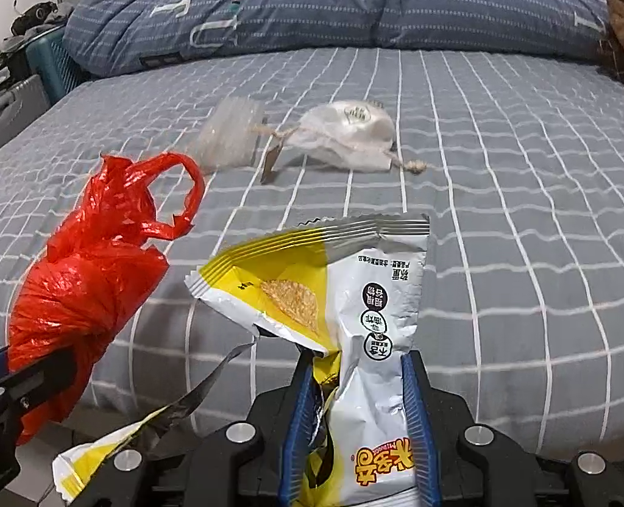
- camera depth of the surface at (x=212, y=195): 36.2cm
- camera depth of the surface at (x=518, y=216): 28.4cm
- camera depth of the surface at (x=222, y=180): 38.3cm
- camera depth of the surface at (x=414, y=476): 9.1cm
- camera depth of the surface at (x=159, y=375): 23.5cm
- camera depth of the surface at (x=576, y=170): 33.0cm
